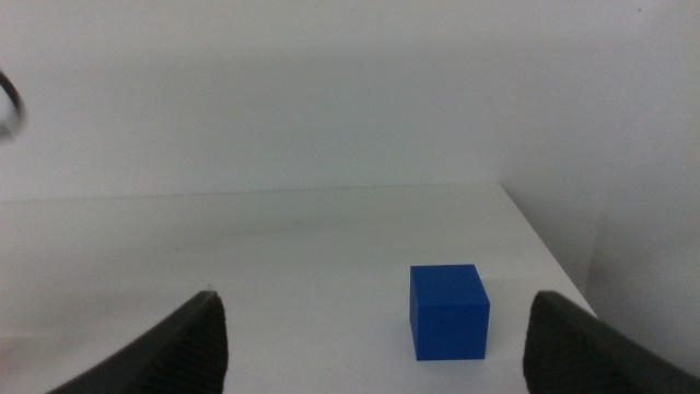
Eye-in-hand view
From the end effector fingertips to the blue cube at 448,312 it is 23.6 cm.
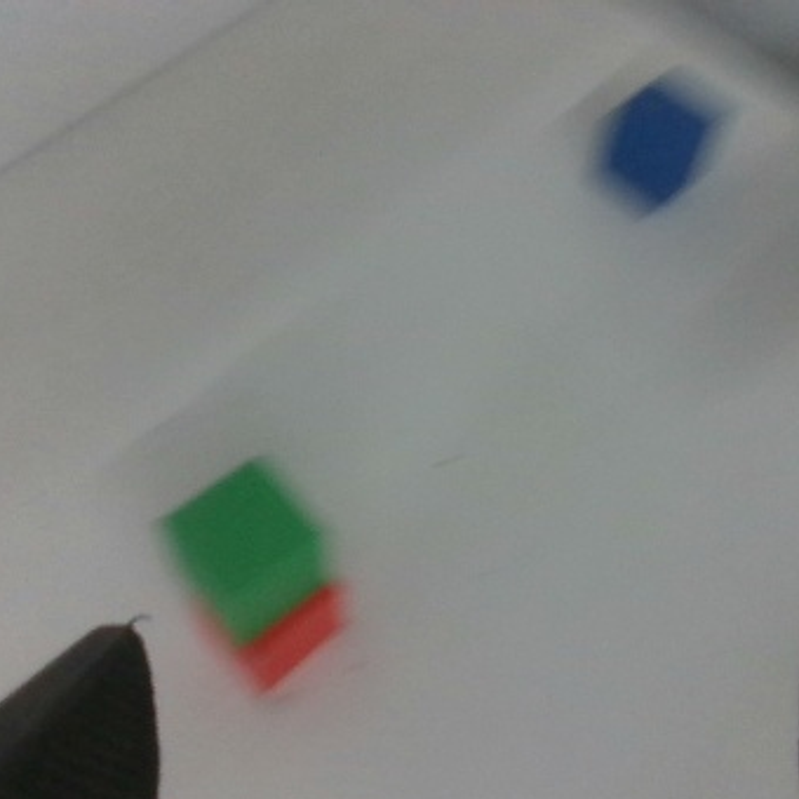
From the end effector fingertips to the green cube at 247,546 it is 32.1 cm.
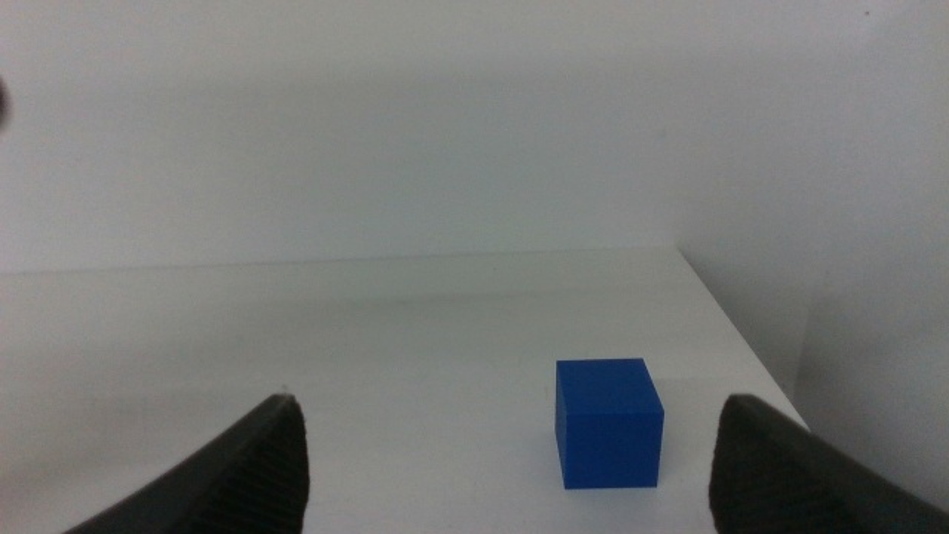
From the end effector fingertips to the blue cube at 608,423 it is 23.4 cm.
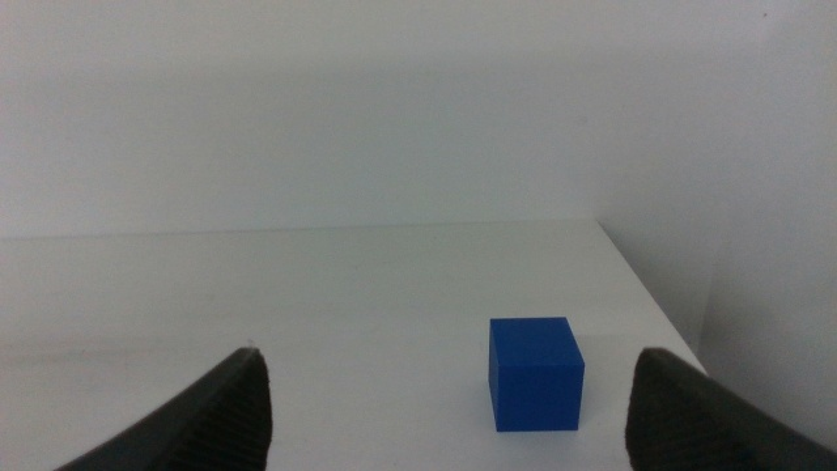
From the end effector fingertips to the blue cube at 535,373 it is 23.4 cm.
